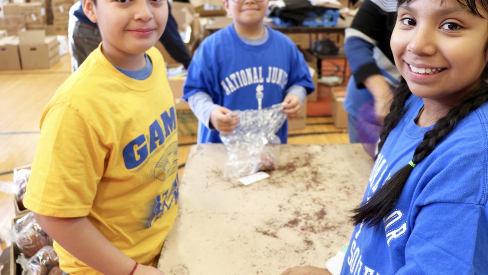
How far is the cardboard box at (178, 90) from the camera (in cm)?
372.5
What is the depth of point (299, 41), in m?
5.883
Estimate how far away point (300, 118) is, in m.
4.109
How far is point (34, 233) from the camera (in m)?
1.363
